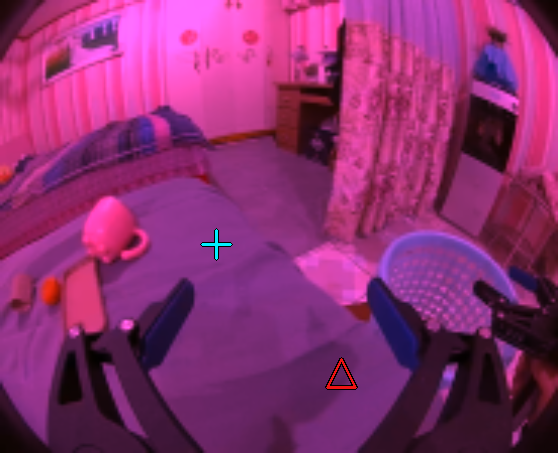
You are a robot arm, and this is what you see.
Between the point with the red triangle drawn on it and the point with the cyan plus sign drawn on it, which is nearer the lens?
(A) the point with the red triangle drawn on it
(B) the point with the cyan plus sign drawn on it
A
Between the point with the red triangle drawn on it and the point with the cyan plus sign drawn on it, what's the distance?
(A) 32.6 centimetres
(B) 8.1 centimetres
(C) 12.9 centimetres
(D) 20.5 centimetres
D
